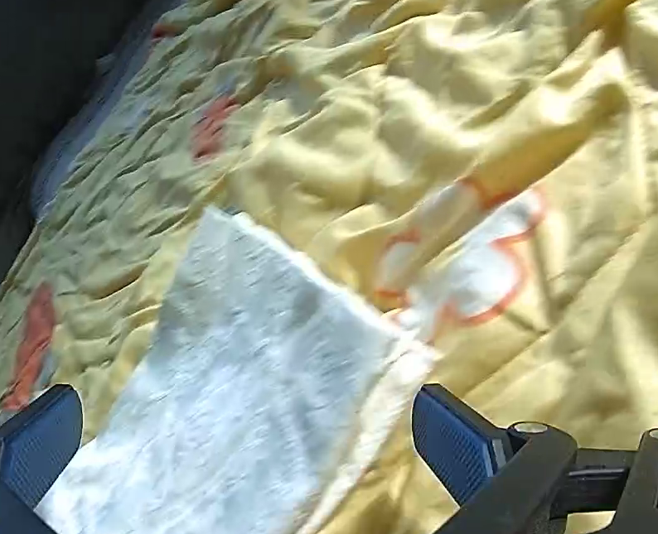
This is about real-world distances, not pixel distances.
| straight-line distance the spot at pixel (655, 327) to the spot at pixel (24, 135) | 140.8 centimeters |
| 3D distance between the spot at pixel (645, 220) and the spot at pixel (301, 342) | 12.4 centimeters |
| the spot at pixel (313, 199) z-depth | 27.1 centimeters |
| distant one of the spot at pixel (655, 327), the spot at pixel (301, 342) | the spot at pixel (301, 342) |
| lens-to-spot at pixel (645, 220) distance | 15.2 centimeters |
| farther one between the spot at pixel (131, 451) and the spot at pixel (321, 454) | the spot at pixel (131, 451) |
